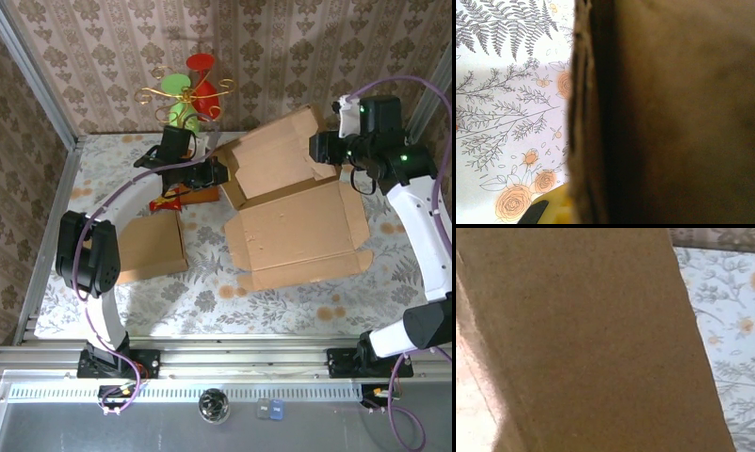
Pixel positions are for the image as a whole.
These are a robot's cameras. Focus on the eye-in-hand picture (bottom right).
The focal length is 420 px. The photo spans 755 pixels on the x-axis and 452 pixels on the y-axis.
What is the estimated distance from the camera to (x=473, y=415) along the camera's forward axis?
83 millimetres

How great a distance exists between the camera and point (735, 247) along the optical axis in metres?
0.558

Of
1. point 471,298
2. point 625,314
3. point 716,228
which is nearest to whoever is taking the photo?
point 471,298

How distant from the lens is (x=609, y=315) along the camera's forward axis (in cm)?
8.6

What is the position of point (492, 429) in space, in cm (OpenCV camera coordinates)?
(-2.1, 1.7, 7.7)

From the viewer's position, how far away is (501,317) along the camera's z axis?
7.1 centimetres

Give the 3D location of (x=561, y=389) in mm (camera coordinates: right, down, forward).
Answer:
(-8, 9, 77)

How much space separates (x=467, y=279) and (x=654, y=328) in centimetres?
4.2

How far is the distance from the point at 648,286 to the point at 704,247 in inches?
19.97

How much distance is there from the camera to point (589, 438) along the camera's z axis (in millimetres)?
80

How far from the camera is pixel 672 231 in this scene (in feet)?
1.851

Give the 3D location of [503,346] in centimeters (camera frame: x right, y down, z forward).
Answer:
(-1.7, 0.1, 7.1)

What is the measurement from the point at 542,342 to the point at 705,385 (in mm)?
45

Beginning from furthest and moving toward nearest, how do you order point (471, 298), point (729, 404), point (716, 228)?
point (716, 228) → point (729, 404) → point (471, 298)

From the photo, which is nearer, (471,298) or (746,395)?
(471,298)

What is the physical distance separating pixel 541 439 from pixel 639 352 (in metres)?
0.029

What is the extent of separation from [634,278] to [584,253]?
0.045 feet

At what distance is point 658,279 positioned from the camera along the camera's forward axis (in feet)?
0.310

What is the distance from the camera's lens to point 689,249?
21.89 inches

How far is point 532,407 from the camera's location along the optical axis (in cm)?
7.3

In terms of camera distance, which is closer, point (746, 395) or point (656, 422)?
point (656, 422)
